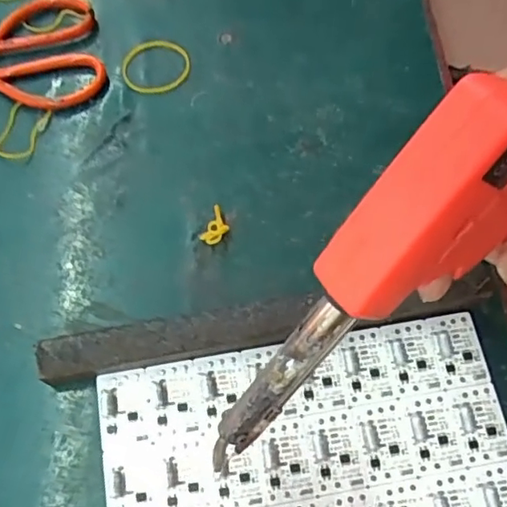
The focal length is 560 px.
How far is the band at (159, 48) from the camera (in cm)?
36.9
